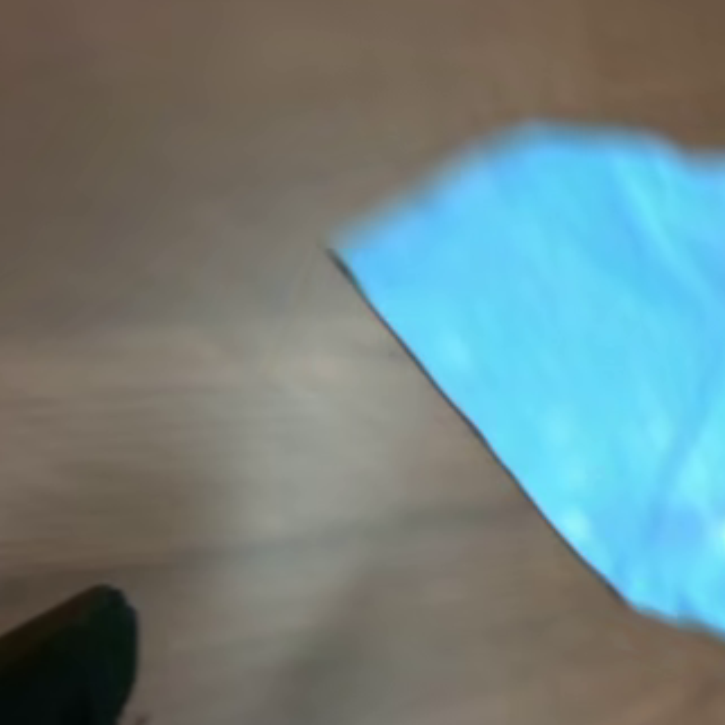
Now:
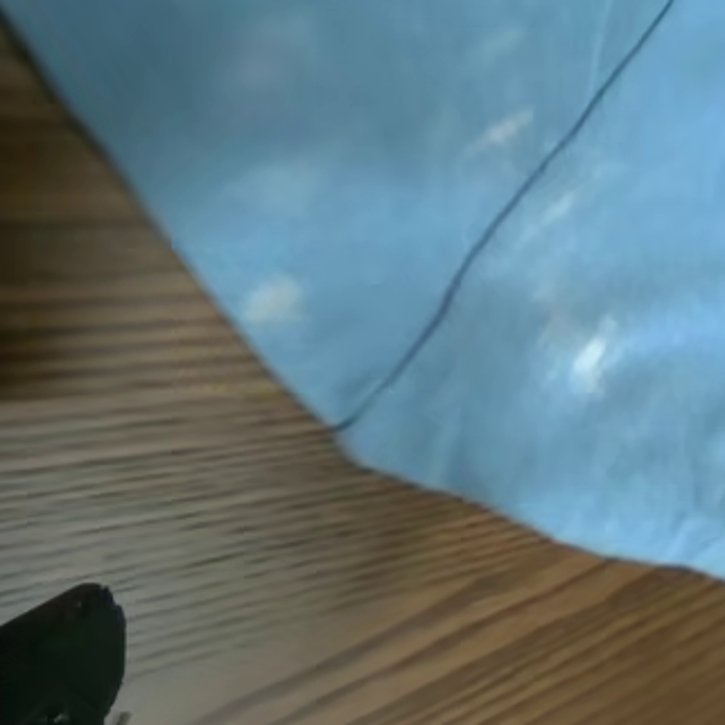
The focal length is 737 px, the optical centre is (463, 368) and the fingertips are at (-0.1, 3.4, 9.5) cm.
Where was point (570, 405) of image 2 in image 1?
out of view
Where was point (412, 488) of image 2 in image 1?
[660, 625]
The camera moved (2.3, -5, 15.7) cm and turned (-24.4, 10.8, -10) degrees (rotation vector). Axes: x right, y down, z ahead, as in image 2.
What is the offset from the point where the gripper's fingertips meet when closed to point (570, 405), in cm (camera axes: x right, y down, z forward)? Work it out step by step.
Match in image 1: out of view, so can't triangulate
Estimated depth ≈ 17.8 cm
Right of the camera = (x − centre x) × depth / focal length = (570 − 463) × 17.8 / 737 = 2.6 cm
Down from the camera = (y − centre y) × depth / focal length = (405 − 368) × 17.8 / 737 = 0.9 cm
Offset = (right, down, depth) − fingertips = (2.6, 0.9, 17.8) − (-0.1, 3.4, 9.5) = (2.7, -2.5, 8.3) cm
Between the fingers? no
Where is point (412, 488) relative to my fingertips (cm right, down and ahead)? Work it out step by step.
Match in image 1: (660, 625)
Lens distortion: small
Corrected for the turn = (660, 625) rotated by (24.4, -10.8, 10) degrees = (492, 315)
Parallax in y = 315 − 488 = -173 px
Pixels from centre = 315 − 368 = -53 px
Depth = (focal length × move down − pixels from centre × move ahead) / parallax = (737 × (-5) − (-53) × 15.7) / (-173) = (-3685 − (-832.1)) / (-173) = -2852.9 / (-173) = 16.5 cm
Right of the camera = (x − centre x) × depth / focal length = (412 − 463) × 16.5 / 737 = -1.1 cm
Down from the camera = (y − centre y) × depth / focal length = (488 − 368) × 16.5 / 737 = 2.7 cm
Offset = (right, down, depth) − fingertips = (-1.1, 2.7, 16.5) − (-0.1, 3.4, 9.5) = (-1.0, -0.7, 7.0) cm
Between the fingers? no
